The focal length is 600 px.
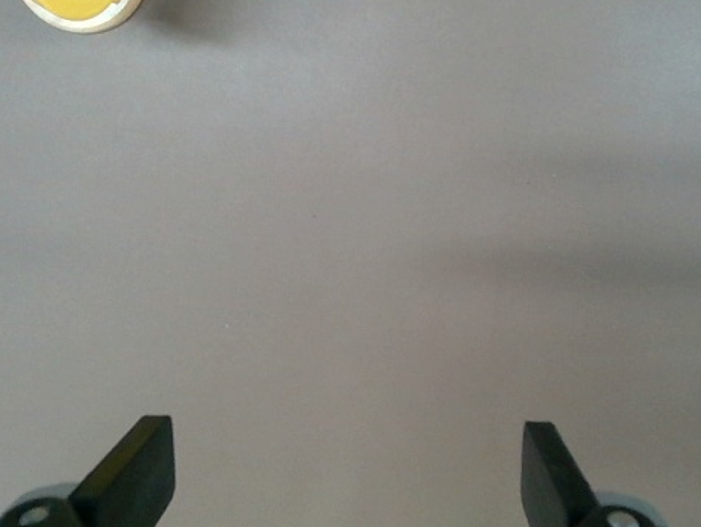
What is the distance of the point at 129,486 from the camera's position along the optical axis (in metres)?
0.130

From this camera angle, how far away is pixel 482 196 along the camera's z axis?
0.586m

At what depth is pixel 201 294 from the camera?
0.647 m

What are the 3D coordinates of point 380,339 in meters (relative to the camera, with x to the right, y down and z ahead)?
(0.033, 0.081, 0.640)

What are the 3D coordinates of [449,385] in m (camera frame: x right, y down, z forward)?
(0.108, 0.132, 0.647)

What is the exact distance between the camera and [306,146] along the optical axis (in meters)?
0.591

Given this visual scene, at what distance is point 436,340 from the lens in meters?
0.634

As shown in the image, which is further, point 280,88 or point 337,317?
point 337,317

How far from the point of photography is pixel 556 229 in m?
0.587

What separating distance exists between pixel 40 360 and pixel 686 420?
2.347 feet

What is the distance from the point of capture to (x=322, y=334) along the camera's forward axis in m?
0.645

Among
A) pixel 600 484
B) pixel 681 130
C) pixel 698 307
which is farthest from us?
pixel 600 484

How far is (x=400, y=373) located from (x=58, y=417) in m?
0.396

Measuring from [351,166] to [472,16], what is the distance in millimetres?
184

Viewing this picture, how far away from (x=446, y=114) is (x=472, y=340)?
0.239 metres

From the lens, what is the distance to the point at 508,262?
602 mm

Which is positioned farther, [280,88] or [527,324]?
[527,324]

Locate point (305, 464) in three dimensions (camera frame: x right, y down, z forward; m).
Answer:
(-0.051, 0.228, 0.692)

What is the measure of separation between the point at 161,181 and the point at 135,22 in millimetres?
157

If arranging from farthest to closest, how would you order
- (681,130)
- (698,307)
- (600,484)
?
(600,484) → (698,307) → (681,130)

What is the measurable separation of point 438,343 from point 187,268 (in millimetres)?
278

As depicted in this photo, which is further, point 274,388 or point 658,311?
point 274,388

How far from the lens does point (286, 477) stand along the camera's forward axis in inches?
27.49
